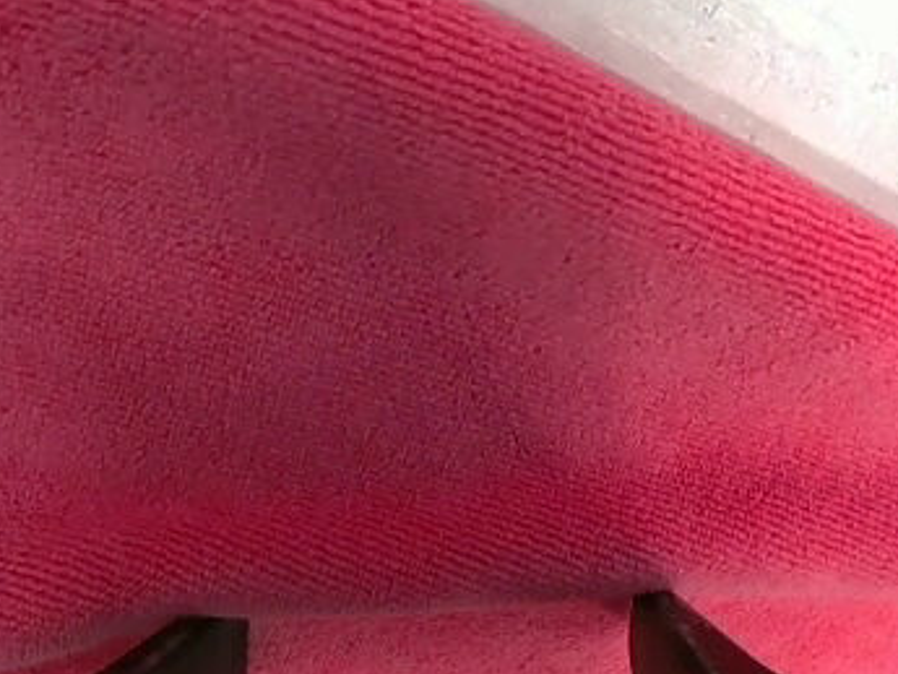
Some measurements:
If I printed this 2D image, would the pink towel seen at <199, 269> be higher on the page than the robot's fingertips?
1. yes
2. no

1.

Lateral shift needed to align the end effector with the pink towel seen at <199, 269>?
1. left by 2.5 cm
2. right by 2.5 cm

1.

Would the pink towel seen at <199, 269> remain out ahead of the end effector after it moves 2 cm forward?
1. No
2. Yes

1.

